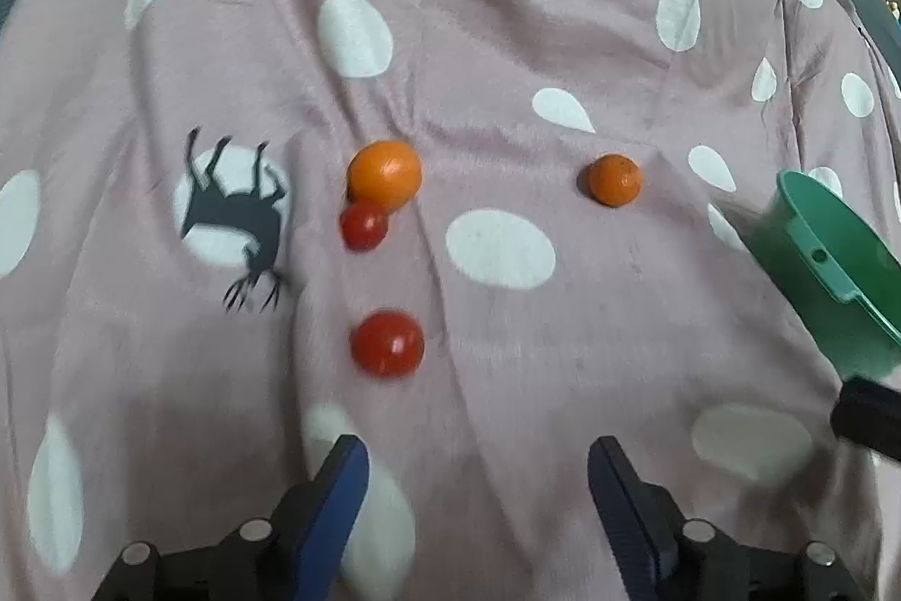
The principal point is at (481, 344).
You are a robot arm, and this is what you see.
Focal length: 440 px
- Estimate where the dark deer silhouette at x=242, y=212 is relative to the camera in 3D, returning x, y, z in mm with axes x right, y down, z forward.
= -126, -63, 198
